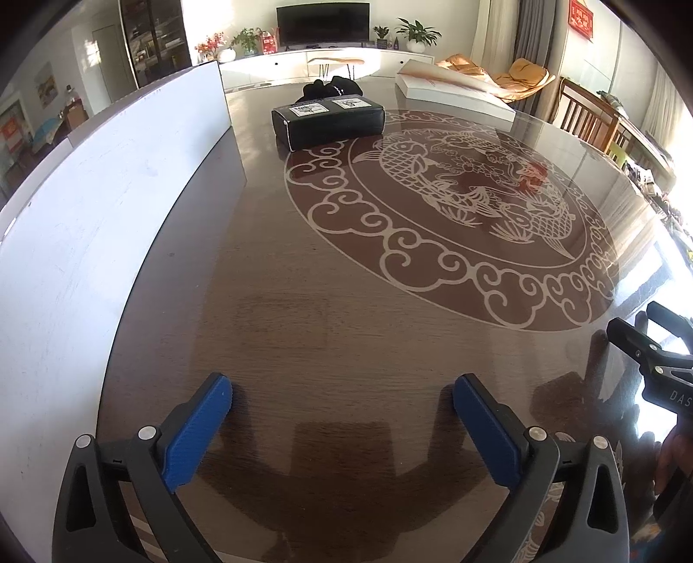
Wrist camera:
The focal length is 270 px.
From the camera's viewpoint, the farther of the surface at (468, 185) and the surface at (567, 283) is the surface at (468, 185).
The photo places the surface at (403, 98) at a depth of 32.9cm.
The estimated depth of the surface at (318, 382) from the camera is 11.6cm.
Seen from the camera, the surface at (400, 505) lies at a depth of 8.6cm.
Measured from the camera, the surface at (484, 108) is 31.7cm away.
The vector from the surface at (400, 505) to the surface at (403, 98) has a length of 48.5cm.
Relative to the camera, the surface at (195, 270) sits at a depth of 15.0cm.
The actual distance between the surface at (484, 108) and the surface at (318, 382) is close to 49.3cm.
